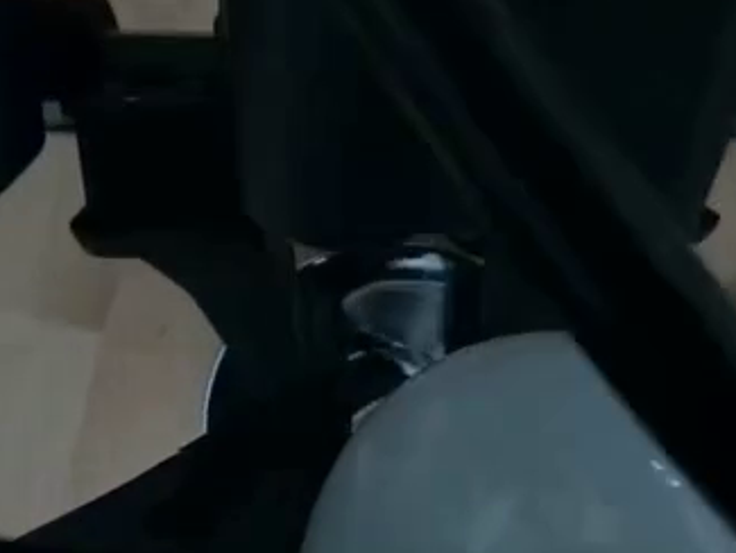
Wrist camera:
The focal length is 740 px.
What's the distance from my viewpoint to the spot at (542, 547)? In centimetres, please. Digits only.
7.3

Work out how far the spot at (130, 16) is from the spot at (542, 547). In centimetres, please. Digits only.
18.8

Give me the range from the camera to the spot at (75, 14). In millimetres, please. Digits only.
109

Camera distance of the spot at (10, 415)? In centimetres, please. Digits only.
21.5

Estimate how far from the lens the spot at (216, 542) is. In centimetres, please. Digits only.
6.6

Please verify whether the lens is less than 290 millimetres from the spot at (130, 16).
yes

